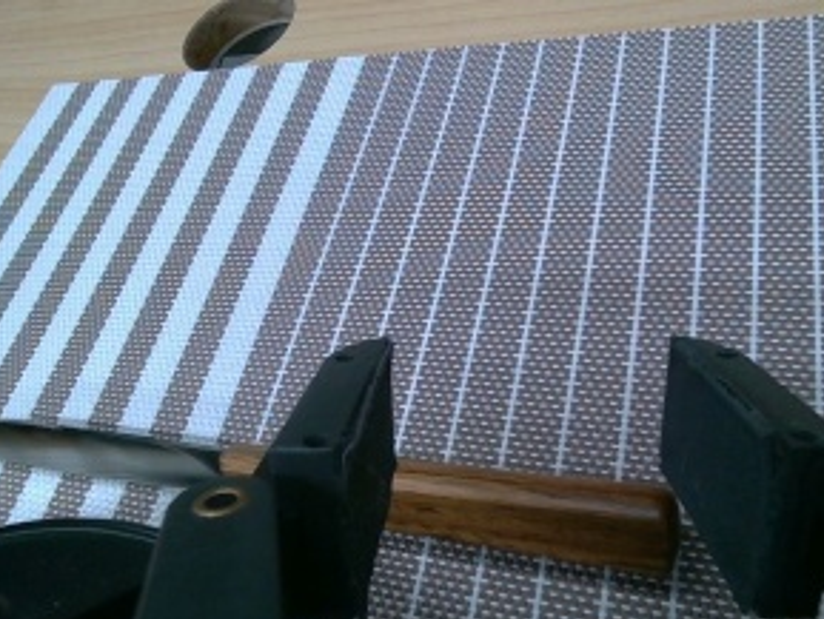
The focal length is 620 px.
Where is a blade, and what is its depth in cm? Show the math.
Position in the image: (72, 449)
Edges: (74, 473), (80, 428)
Span in pixels = √((80 - 74)² + (473 - 428)²) = 45 px
Physical span ≈ 1.2 cm
Distance = focal length · physical span / span in pixels = 620 · 1.2 / 45 = 16.5 cm
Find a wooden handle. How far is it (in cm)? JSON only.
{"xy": [574, 520], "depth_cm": 9.5}
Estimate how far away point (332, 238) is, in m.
0.181
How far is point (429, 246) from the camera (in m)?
0.171
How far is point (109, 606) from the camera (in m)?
0.064
